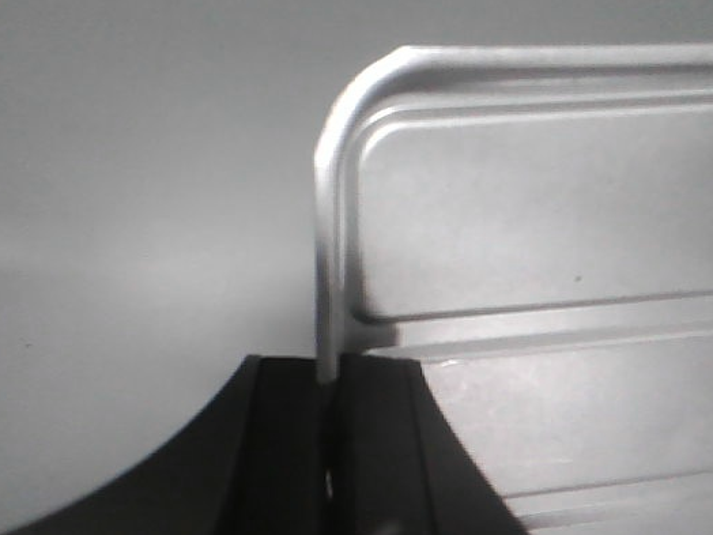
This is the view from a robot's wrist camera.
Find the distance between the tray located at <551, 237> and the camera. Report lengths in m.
0.150 metres.

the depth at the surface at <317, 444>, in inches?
3.7 inches.

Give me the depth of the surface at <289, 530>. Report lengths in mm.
78 millimetres.

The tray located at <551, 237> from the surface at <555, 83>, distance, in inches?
1.3 inches.

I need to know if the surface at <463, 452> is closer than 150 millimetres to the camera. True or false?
True.

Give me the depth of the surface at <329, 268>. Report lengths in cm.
12.9 centimetres.

